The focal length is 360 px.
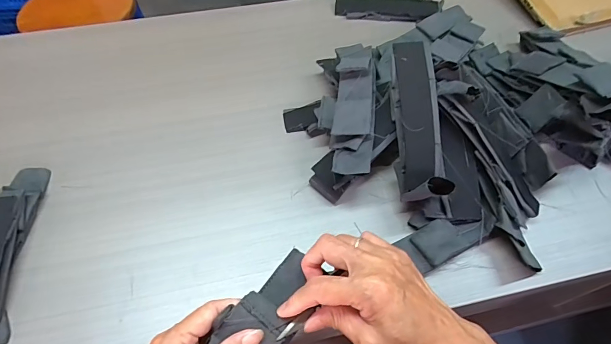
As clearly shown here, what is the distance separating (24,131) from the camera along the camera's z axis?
0.524 metres

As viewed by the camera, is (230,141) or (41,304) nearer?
(41,304)

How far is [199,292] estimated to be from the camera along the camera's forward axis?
40.4 cm

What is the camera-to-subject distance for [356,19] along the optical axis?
0.661 meters

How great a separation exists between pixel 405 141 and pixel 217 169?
0.257 metres

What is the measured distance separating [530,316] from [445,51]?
757 millimetres

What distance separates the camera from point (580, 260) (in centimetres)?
42.6

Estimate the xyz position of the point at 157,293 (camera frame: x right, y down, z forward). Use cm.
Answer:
(-16.5, 13.6, 40.8)

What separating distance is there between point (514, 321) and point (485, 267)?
69.5 centimetres

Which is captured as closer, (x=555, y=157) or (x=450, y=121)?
(x=450, y=121)

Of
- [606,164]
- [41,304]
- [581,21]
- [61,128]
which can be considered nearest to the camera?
[41,304]

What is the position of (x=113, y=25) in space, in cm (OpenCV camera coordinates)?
(-35.5, -27.1, 67.7)

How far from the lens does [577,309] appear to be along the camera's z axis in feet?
2.819

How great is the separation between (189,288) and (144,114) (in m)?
0.304

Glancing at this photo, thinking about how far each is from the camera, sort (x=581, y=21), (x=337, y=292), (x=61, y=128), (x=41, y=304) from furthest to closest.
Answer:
1. (x=581, y=21)
2. (x=61, y=128)
3. (x=41, y=304)
4. (x=337, y=292)

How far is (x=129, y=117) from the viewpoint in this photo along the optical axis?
1.872 feet

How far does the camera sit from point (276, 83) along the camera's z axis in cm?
59.7

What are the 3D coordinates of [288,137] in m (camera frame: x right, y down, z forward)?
(-0.025, -0.049, 0.523)

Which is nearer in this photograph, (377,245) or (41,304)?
(377,245)

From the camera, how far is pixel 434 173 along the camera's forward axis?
0.434m

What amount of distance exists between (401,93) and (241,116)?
0.246 metres

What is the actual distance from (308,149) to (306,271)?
23.7 cm

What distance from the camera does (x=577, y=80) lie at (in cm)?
44.3
